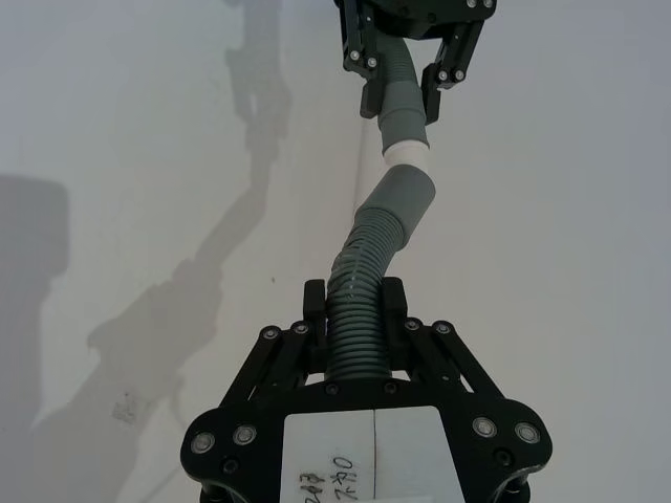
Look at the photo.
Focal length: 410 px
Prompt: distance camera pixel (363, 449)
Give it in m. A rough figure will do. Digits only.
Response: 0.10

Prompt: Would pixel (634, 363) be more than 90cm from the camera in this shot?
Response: nope

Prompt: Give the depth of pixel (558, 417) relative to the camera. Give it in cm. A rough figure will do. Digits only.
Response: 40

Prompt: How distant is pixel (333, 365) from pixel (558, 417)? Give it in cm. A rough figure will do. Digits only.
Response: 36

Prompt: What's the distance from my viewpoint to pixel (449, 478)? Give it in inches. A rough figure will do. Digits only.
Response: 4

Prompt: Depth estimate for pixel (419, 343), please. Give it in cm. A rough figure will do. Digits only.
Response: 14

